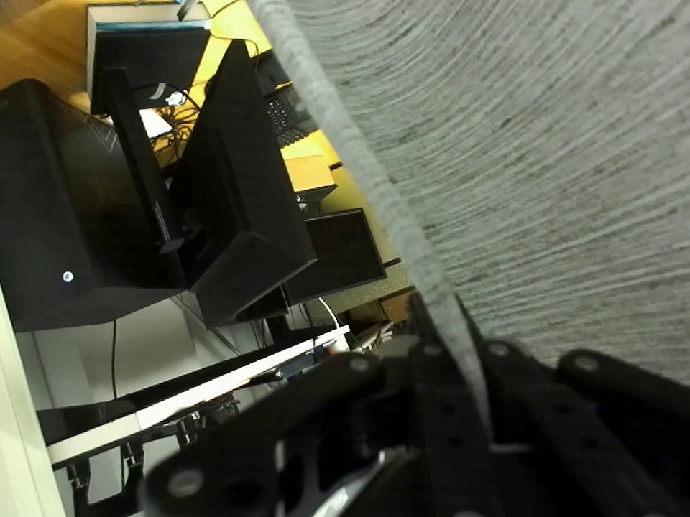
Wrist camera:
1. What depth would a depth sensor at the camera report for the point at x=336, y=331? Use a full sentence.
Judging by eye, the point at x=336, y=331 is 2235 millimetres from the camera.
2. Quick one: depth of the keyboard seen at x=288, y=121? Use a full sentence.
The range from the camera to the keyboard seen at x=288, y=121 is 1644 millimetres.
3. depth of the point at x=157, y=419
Use a full sentence.
Looking through the camera, the point at x=157, y=419 is about 877 millimetres away.
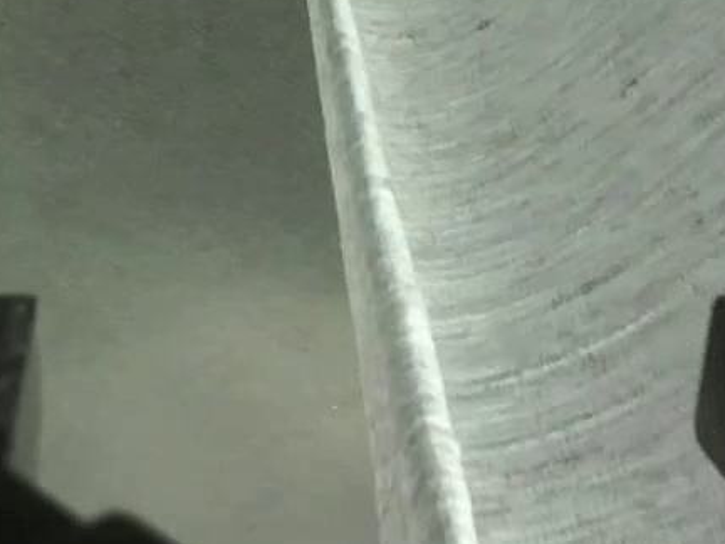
4. What depth would a depth sensor at the camera report for the point at x=202, y=496? Use a full sentence.
Judging by eye, the point at x=202, y=496 is 3019 millimetres from the camera.
5. Quick one: depth of the point at x=165, y=397? Use a full sentence.
The range from the camera to the point at x=165, y=397 is 2709 millimetres.
6. depth of the point at x=242, y=210
Use a full sentence.
Looking through the camera, the point at x=242, y=210 is about 2275 millimetres away.
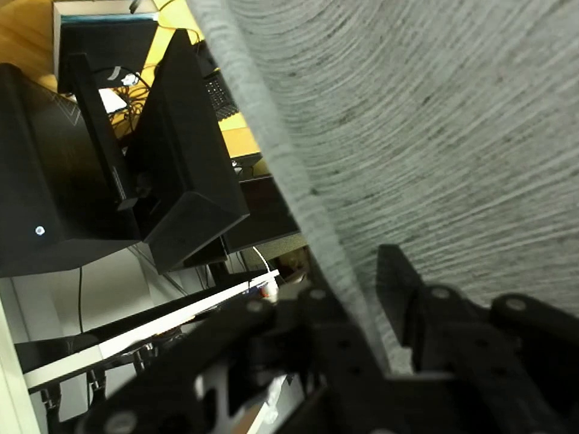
7. What depth would a depth sensor at the camera report for the point at x=20, y=132? Use a full sentence.
Judging by eye, the point at x=20, y=132 is 1007 millimetres from the camera.
8. Quick one: depth of the black computer case seen at x=39, y=181? Use a full sentence.
The range from the camera to the black computer case seen at x=39, y=181 is 993 millimetres.
9. depth of the point at x=21, y=356
Use a full sentence.
Looking through the camera, the point at x=21, y=356 is about 849 millimetres away.
